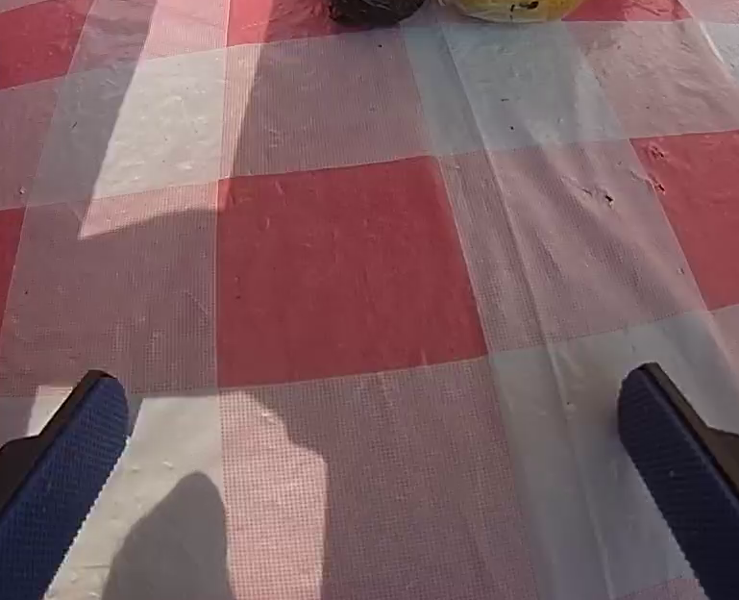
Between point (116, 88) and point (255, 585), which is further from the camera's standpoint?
point (116, 88)

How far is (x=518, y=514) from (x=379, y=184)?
86 millimetres

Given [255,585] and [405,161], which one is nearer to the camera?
[255,585]

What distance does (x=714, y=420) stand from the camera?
0.377ft

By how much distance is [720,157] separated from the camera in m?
0.151

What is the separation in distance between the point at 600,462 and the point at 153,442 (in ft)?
0.301

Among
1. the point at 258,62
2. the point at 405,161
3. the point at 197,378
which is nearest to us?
the point at 197,378

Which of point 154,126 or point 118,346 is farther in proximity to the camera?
point 154,126

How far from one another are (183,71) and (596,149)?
127 mm

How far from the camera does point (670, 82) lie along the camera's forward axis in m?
0.166

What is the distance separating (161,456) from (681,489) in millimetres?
98

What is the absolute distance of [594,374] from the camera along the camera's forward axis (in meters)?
0.122

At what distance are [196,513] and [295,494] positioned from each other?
2.0 cm

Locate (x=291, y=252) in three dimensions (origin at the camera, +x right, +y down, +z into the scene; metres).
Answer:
(-0.018, -0.011, 0.138)

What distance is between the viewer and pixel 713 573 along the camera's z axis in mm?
72

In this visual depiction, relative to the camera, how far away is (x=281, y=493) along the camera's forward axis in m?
0.112

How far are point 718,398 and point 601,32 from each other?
13.0cm

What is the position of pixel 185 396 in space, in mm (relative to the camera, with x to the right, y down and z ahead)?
(-39, 21, 121)

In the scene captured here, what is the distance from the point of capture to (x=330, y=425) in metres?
0.119

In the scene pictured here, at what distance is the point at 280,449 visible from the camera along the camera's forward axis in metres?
0.116

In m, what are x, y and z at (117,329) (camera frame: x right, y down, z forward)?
(-0.058, 0.008, 0.129)

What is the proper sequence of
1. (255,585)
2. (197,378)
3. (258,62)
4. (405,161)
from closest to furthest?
(255,585), (197,378), (405,161), (258,62)

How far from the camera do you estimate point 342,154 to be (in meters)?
0.152
